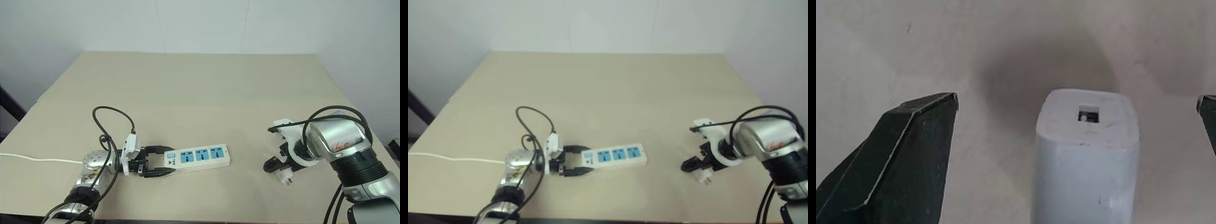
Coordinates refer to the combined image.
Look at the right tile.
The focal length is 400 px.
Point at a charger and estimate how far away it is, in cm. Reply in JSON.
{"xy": [1084, 188], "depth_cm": 8.5}
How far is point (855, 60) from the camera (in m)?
0.118
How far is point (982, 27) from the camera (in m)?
0.112
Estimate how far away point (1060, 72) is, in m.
0.114
